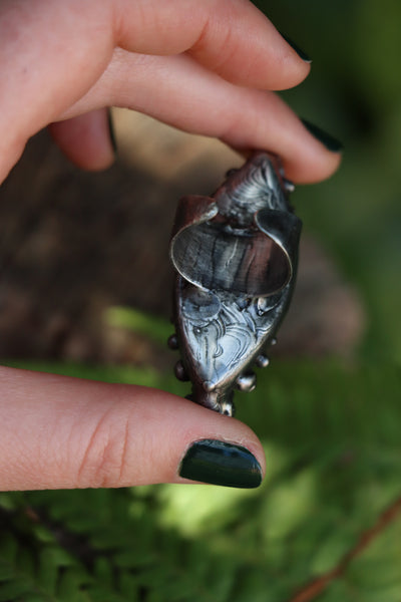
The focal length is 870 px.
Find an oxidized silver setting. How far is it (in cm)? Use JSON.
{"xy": [233, 279], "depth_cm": 16.8}
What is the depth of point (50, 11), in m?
0.14
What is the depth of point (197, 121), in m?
0.20
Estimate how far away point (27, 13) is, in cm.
14.3
